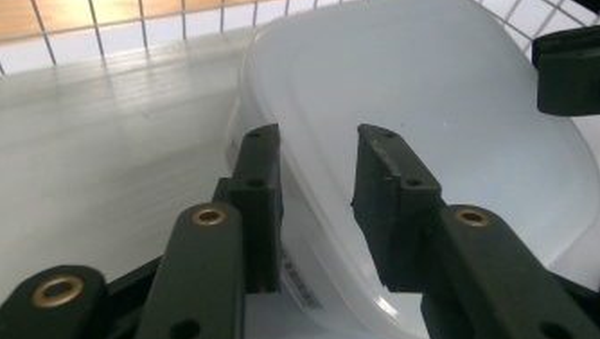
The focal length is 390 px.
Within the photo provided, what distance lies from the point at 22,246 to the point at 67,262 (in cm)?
1.9

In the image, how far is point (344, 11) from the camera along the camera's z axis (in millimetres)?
147

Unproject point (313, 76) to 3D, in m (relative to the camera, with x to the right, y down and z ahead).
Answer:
(0.004, -0.031, 0.129)

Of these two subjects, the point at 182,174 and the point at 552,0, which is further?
the point at 552,0

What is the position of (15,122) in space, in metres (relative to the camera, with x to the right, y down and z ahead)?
(-0.133, -0.022, 0.178)

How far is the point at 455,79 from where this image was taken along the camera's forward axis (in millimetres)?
152

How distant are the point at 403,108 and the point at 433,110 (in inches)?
0.52

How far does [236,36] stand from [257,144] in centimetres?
18.6

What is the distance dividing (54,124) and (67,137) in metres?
0.01

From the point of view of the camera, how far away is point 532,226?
0.444 feet

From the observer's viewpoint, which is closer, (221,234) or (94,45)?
(221,234)

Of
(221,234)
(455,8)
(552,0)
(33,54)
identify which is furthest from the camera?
(552,0)

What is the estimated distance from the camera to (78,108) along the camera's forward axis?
0.19 meters

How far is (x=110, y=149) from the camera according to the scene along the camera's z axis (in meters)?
0.18

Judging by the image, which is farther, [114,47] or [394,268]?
[114,47]

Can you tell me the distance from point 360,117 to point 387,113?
0.037 feet

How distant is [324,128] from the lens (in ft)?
0.40

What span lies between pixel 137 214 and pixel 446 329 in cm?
13.1

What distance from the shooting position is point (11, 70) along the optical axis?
0.20m

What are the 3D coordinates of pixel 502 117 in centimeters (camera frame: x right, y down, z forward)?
(7.9, -2.0, 15.4)

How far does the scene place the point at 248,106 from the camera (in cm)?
12.2

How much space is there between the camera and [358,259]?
0.11m

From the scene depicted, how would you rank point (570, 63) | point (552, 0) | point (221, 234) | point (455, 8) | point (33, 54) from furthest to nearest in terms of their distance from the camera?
point (552, 0)
point (33, 54)
point (455, 8)
point (570, 63)
point (221, 234)
